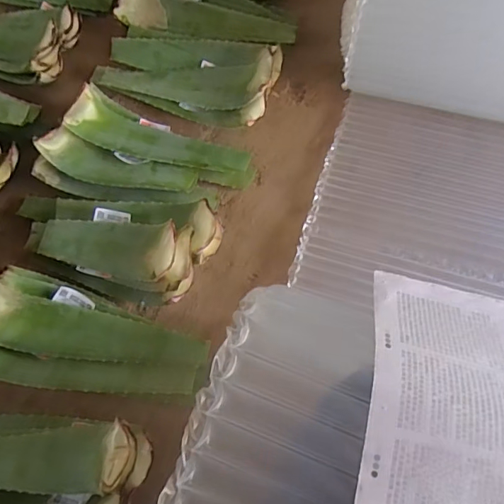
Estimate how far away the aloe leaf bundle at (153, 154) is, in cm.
96.9
